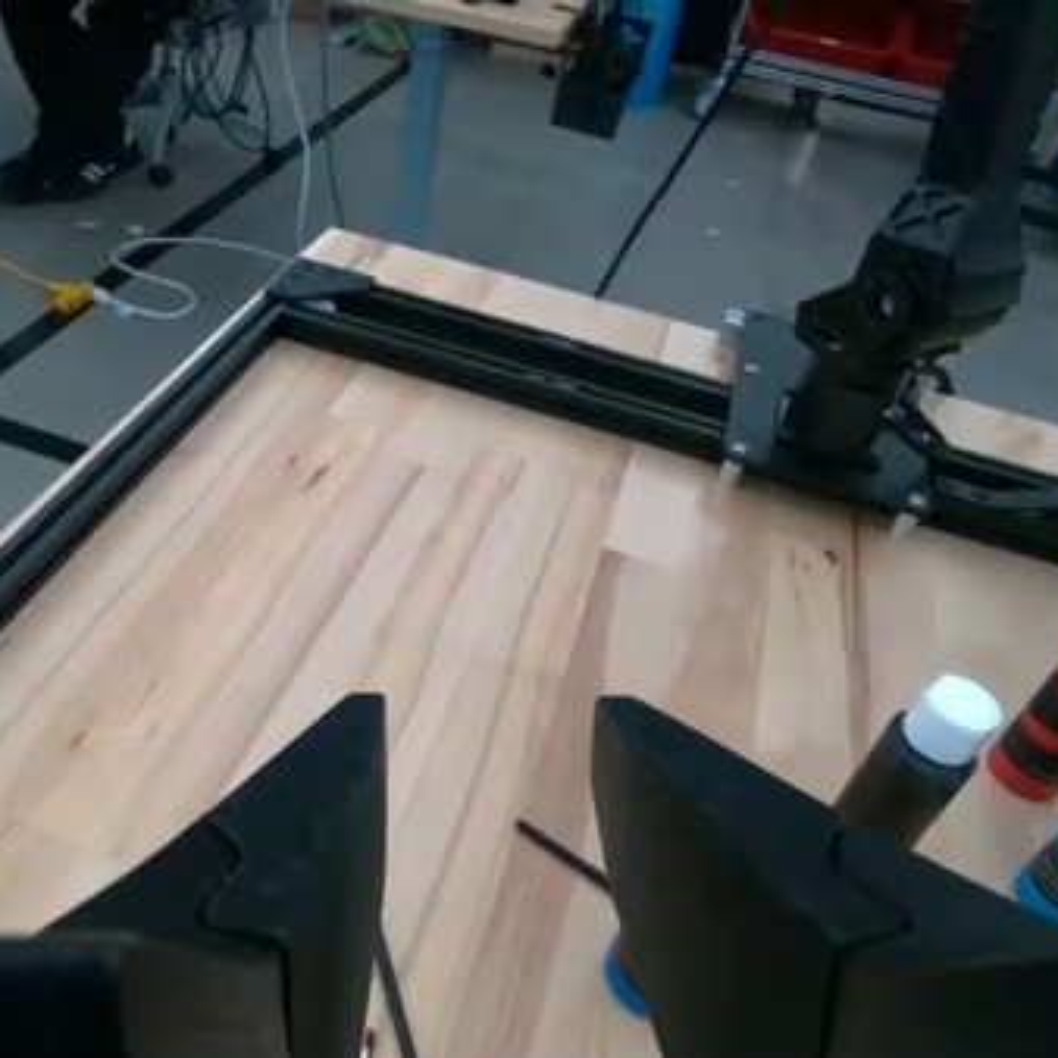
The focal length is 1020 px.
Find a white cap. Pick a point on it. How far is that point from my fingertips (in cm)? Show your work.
Where the fingertips would meet: at (496, 749), depth ≈ 11.0 cm
White cap: at (953, 718), depth ≈ 36.3 cm
Forward = object depth - fingertip depth = 36.3 - 11.0 = 25.3 cm
Right of the fingertips ≈ 18.8 cm
Down from the fingertips ≈ 3.4 cm
Total distance = √(forward² + right² + down²) = √(25.3² + 18.8² + 3.4²) = 31.7 cm
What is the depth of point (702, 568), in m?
0.563
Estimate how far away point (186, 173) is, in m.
2.950
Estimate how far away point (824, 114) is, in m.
4.138
